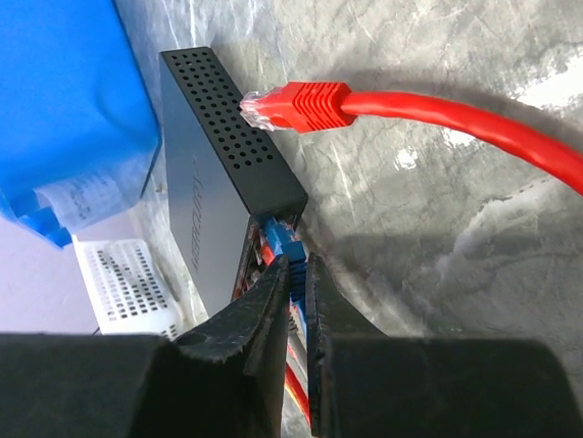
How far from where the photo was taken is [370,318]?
0.15 metres

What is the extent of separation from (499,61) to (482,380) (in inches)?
2.71

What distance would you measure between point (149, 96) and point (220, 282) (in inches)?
8.11

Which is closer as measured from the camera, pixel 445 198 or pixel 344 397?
pixel 344 397

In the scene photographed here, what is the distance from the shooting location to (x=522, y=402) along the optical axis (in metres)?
0.03

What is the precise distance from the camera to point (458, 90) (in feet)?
0.28

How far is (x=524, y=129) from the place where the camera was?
0.236 ft

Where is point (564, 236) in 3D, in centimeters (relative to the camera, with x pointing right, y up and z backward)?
(5.4, -0.3, -7.6)

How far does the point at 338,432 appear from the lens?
0.097 feet

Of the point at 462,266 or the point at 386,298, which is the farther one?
the point at 386,298

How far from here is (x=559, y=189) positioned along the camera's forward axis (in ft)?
0.24

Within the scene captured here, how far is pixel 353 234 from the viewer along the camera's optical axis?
5.59 inches

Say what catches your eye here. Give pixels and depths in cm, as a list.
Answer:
- loose red plug [290,107]: 12.1 cm
- blue plug [282,241]: 14.7 cm

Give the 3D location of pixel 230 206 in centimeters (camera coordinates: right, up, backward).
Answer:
(-2.5, 0.5, -16.5)

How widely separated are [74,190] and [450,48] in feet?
1.15

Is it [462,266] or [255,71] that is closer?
[462,266]

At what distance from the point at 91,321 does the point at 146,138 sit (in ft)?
2.22

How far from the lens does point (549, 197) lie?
0.08m
